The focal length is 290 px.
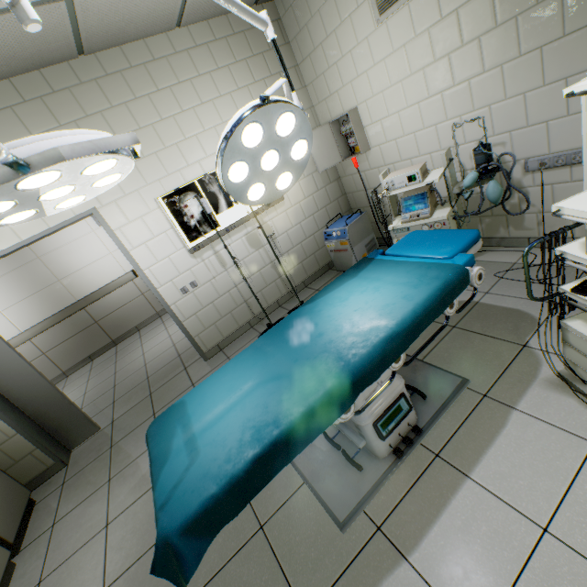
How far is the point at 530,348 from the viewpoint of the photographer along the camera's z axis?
197 cm

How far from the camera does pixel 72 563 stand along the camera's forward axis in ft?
6.97

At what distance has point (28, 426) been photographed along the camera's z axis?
10.1 feet

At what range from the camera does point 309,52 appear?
3.54 meters

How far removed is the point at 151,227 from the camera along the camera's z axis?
10.7 ft

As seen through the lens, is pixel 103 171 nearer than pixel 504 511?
Yes

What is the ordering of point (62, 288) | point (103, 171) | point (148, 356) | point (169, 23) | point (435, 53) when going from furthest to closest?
point (62, 288)
point (148, 356)
point (169, 23)
point (435, 53)
point (103, 171)

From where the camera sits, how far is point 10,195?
0.94 m

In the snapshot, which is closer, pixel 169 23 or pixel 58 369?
pixel 169 23

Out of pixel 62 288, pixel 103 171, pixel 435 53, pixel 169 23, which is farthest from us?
pixel 62 288

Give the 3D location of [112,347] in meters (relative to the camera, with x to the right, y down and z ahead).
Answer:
(-3.75, 1.11, 6.07)

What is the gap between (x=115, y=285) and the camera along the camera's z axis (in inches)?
232

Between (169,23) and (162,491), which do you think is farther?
(169,23)

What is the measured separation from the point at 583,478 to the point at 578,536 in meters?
0.25

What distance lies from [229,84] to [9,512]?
15.5 feet

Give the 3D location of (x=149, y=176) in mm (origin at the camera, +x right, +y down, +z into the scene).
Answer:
(-1549, -1262, 3168)

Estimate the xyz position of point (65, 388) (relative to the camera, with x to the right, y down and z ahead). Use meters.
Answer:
(-4.10, 1.71, 5.27)

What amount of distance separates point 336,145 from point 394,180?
1468 mm

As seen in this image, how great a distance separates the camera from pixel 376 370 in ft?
4.22

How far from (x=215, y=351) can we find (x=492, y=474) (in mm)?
3109

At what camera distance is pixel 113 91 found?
2896mm

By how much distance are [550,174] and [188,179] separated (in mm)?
3469

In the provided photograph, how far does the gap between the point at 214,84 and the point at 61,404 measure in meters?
3.99
